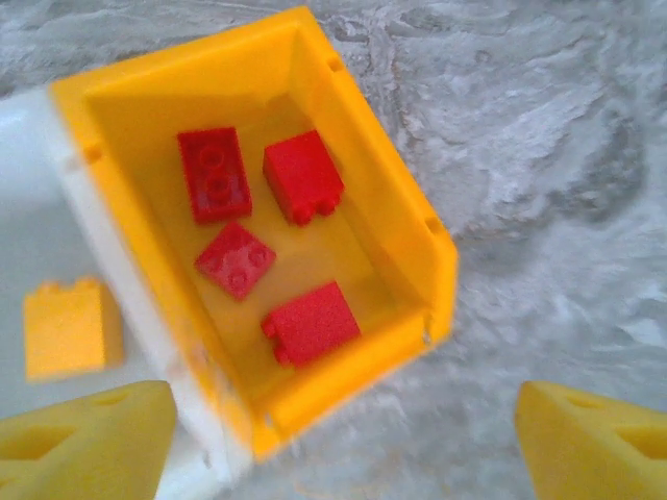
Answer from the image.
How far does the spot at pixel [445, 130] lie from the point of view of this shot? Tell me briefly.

Relative to the camera, the spot at pixel [445, 130] sits at a depth of 29.0 centimeters.

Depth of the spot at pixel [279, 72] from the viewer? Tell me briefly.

In camera coordinates, the spot at pixel [279, 72] has a depth of 22.2 centimeters.

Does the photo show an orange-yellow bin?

yes

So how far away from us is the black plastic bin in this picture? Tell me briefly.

I don't see a black plastic bin.

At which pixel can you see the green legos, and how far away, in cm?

No green legos in view, so I can't say.

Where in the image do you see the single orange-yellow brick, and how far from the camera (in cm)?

[68, 328], 18.3 centimeters

